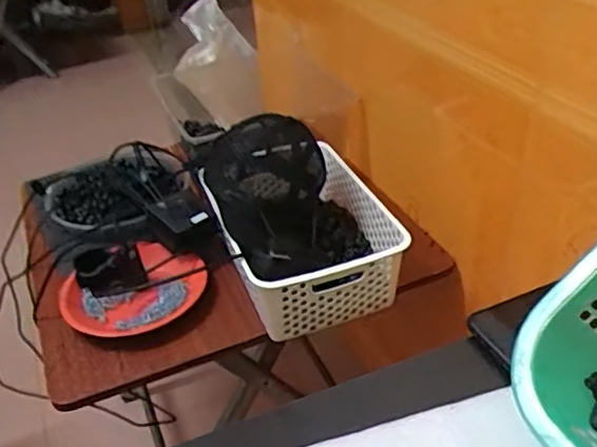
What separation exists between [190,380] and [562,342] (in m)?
1.25

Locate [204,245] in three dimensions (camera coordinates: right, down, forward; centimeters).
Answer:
(-14.0, 3.2, 94.8)

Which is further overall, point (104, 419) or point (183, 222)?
point (104, 419)

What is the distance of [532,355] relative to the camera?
39.9 centimetres

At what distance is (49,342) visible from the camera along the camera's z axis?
2.851ft

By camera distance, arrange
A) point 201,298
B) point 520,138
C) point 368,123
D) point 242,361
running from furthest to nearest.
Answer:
point 368,123, point 242,361, point 201,298, point 520,138

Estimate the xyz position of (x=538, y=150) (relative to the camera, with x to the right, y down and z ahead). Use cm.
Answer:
(28.1, -8.6, 75.0)

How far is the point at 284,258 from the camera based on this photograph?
79.8cm

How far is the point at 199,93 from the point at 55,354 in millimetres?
838

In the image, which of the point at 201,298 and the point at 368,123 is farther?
the point at 368,123

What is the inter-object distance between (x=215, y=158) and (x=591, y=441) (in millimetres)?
764

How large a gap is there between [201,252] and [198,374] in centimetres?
70.3

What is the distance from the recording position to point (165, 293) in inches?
35.17

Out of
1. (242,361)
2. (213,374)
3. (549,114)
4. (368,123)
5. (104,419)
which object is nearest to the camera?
(549,114)

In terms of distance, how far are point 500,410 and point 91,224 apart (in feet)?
2.60

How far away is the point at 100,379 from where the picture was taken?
783mm

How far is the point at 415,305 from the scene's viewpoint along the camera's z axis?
95.8 cm

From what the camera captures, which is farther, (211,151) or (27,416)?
(27,416)

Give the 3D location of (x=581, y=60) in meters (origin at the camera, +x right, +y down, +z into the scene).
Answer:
(0.269, -0.155, 0.608)

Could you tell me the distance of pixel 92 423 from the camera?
142.9cm

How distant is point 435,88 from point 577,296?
2.401 ft

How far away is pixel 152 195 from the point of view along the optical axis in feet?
3.45

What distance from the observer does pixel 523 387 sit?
0.39 m
